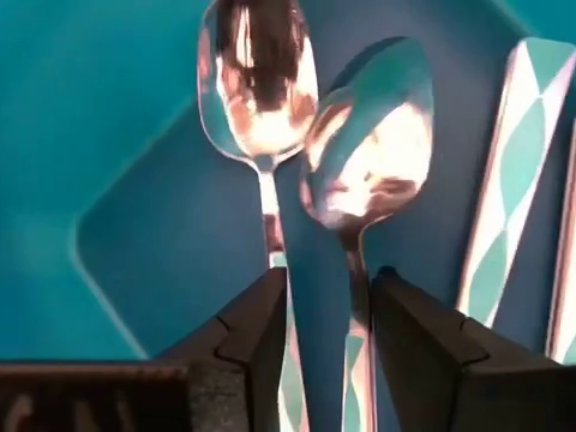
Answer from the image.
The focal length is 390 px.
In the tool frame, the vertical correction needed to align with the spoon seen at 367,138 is 40 mm up.
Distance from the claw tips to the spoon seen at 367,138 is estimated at 41 mm.
